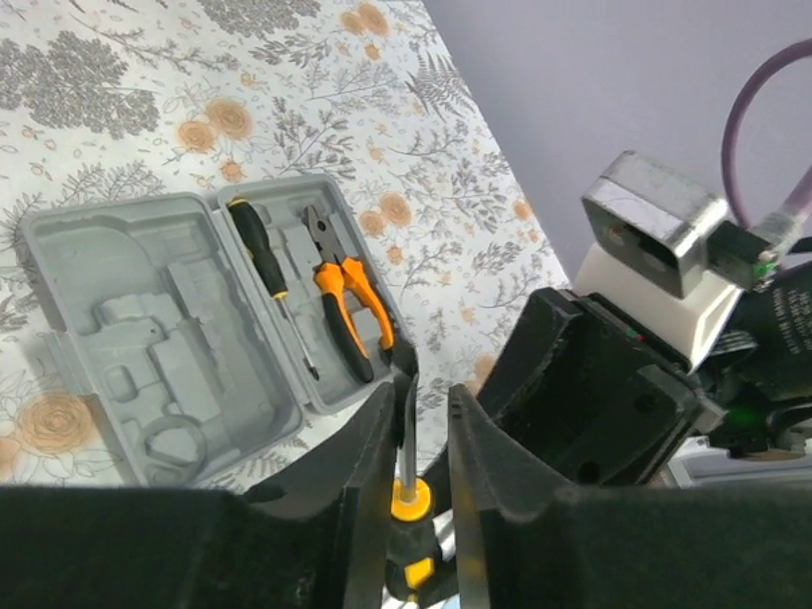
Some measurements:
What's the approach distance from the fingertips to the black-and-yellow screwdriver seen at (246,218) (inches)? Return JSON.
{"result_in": 9.9}

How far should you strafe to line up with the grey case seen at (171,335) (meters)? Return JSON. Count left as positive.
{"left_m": 0.177}

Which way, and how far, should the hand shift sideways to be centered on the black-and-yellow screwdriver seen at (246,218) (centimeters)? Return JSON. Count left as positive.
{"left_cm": 14.3}

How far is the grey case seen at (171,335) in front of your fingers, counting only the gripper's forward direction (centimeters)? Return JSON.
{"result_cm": 14.6}

